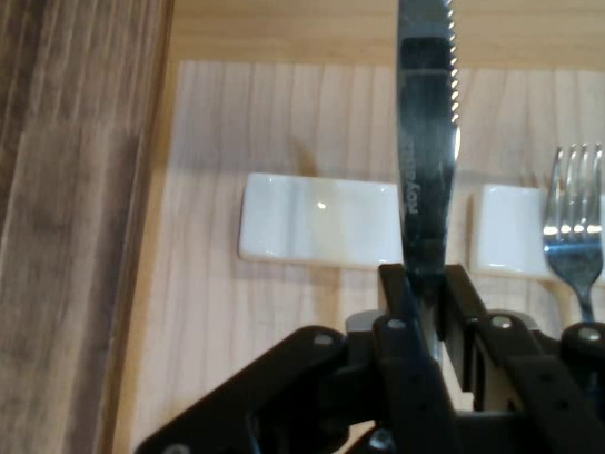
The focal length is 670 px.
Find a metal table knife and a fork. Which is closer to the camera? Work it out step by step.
Metal table knife: pixel (428, 132), depth ~ 15.9 cm
Fork: pixel (572, 216), depth ~ 32.4 cm
Depths: 15.9 < 32.4
Answer: metal table knife
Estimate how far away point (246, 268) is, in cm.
35.6
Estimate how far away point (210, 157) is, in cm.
37.4
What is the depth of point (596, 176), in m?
0.326
